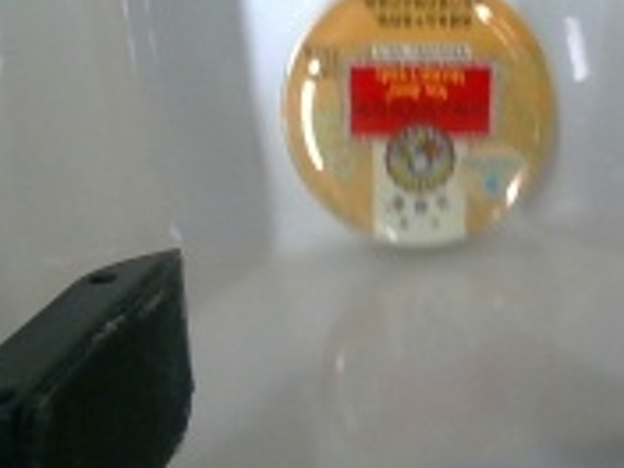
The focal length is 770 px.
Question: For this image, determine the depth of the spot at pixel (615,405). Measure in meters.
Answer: Around 0.239 m.

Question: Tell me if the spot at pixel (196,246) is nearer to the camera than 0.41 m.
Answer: Yep.

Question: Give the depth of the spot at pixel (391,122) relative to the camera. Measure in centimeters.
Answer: Around 20.7 cm.

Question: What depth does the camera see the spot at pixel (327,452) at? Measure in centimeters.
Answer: Around 24.4 cm.

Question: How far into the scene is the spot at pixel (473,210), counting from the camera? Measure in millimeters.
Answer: Around 212 mm.

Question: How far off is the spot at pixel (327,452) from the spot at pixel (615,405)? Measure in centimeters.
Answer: Around 9.5 cm.

